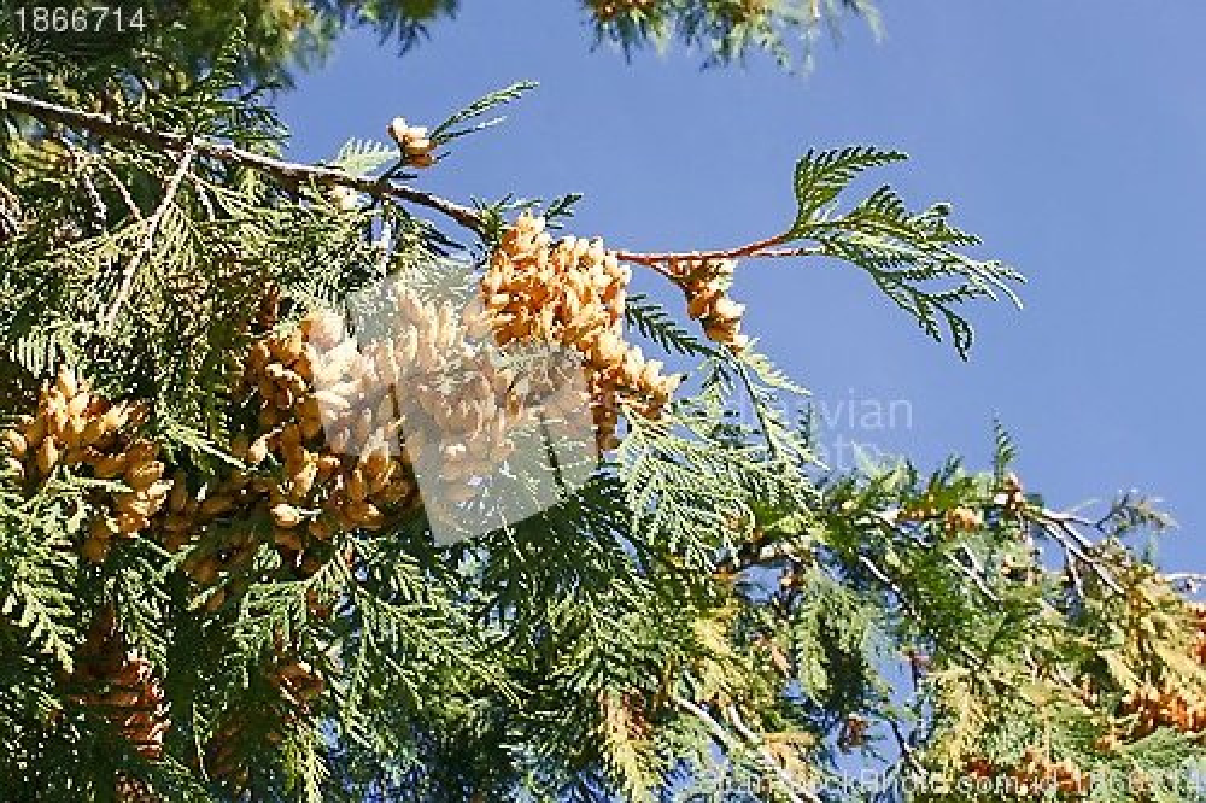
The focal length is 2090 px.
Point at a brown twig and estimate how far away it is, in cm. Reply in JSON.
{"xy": [712, 256], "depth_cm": 53.1}
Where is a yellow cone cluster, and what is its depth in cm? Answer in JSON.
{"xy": [300, 461], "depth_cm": 46.6}
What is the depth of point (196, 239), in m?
0.519
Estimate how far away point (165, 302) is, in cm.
50.3
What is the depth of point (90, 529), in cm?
46.8
